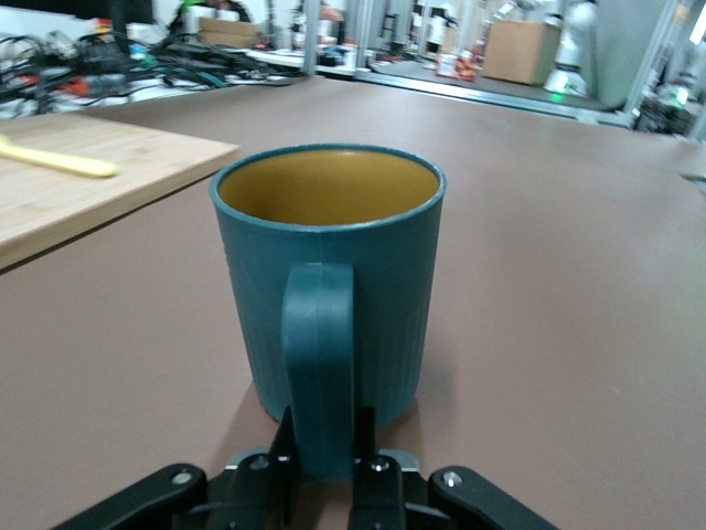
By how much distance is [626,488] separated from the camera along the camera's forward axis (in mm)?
163

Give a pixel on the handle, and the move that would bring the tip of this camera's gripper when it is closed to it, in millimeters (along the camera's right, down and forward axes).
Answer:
(317, 364), offset (0, -38, -56)

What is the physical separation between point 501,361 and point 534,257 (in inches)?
6.03

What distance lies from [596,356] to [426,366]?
0.103 metres

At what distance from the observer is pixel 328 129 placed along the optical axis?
0.690 metres

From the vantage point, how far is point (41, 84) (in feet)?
2.084

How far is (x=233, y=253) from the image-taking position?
0.135 m

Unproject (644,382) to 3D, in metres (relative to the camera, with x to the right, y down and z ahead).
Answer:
(0.151, 0.059, 0.222)

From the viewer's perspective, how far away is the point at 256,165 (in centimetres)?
16.3

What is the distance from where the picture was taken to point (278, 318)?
0.446ft

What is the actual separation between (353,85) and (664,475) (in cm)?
129.5

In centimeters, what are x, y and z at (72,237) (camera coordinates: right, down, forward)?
(-18.6, -2.1, 27.8)

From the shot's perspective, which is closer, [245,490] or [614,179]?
[245,490]

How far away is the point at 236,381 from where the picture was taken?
186 millimetres

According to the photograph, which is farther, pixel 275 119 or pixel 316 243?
pixel 275 119

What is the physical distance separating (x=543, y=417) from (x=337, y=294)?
0.133 m

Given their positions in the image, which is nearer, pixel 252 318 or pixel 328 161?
pixel 252 318

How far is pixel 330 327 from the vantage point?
10.7 cm
